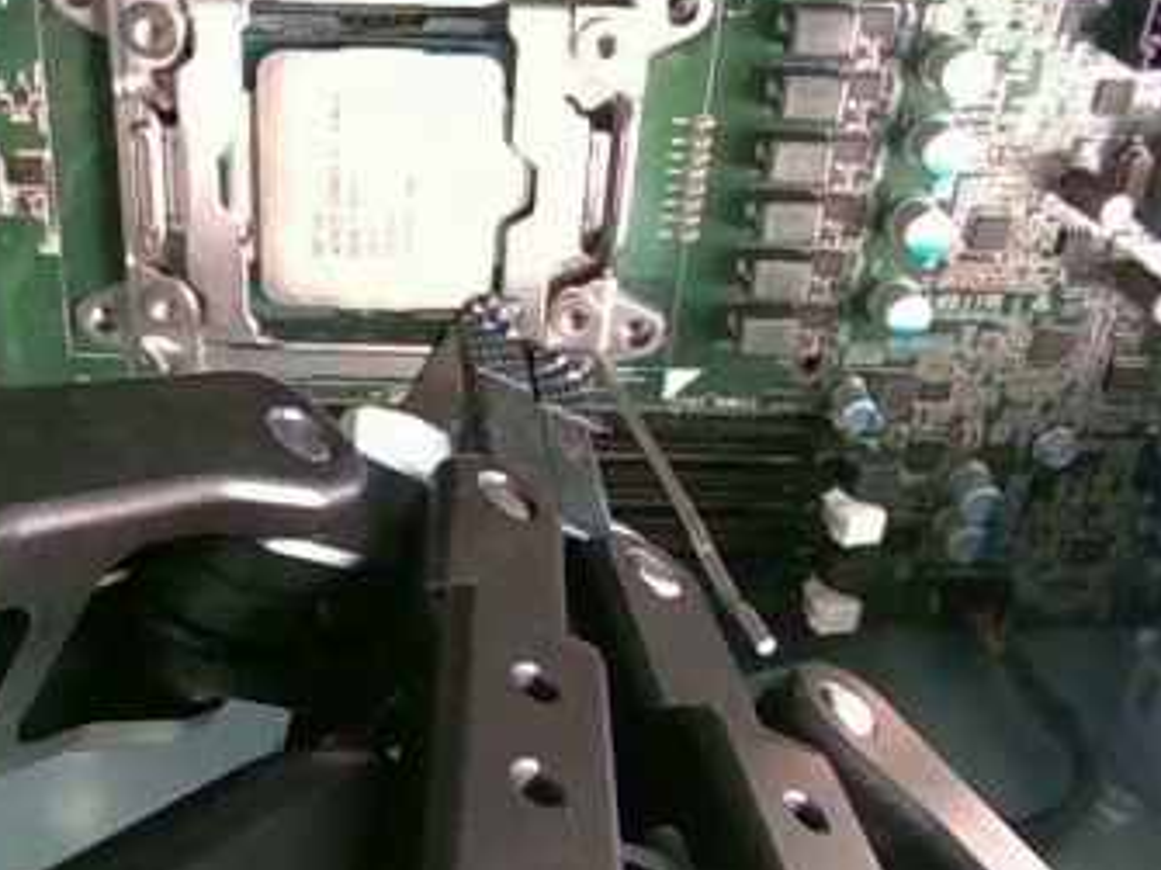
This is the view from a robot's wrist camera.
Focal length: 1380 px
Prompt: How wide does the hand have to open to take the cpu?
Response: 4.3 cm

Prompt: Estimate the distance between the camera and the cpu.
Response: 22.1 cm

